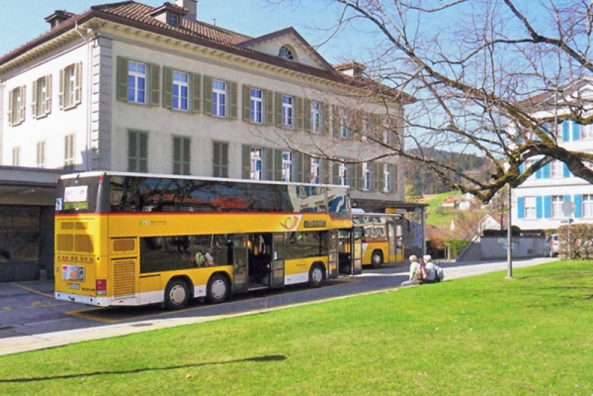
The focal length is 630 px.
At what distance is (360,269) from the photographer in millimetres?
26094

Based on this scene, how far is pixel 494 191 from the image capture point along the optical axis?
11.9 m

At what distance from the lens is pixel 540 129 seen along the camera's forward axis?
1170 centimetres

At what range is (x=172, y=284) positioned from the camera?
1720cm

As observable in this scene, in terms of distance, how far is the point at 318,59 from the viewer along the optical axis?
34562 millimetres

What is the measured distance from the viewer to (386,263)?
34656mm

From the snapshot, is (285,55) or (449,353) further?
(285,55)

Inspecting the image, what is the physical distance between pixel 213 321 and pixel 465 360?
6469mm

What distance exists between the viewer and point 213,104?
29.5m

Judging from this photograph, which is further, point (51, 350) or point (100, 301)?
point (100, 301)

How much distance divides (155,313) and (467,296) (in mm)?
8082

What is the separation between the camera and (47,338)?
1295 centimetres

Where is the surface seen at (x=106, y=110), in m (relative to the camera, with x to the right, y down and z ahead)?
(-7.57, -3.48, 25.27)

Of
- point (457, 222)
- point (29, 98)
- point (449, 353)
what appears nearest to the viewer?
point (449, 353)

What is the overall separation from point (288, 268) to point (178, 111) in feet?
33.6

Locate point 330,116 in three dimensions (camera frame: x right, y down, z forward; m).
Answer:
(0.72, -1.73, 13.46)

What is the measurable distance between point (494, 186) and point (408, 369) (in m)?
5.01

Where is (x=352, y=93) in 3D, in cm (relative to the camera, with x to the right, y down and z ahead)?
(102, -190, 1155)

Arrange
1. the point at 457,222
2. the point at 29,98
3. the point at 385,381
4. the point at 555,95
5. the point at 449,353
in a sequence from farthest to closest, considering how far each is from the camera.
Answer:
1. the point at 457,222
2. the point at 29,98
3. the point at 555,95
4. the point at 449,353
5. the point at 385,381

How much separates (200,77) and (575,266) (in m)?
17.7

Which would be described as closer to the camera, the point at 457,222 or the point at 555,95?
the point at 555,95

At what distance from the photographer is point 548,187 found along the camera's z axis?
54219mm

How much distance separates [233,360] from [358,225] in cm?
2226
